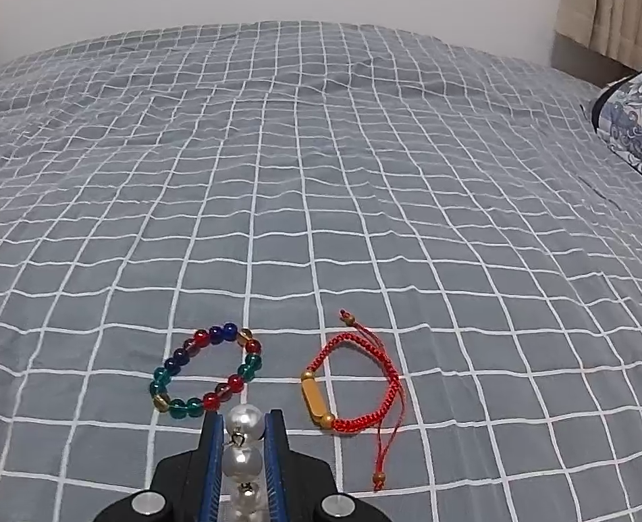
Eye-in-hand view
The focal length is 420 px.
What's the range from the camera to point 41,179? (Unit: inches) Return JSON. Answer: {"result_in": 17.3}
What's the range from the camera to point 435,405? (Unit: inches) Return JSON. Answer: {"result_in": 9.0}
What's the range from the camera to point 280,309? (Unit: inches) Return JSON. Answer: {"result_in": 11.0}
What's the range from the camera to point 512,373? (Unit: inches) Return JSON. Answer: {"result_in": 10.0}
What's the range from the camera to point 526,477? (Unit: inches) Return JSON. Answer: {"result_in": 7.7}
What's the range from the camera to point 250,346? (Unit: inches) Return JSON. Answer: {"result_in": 9.6}
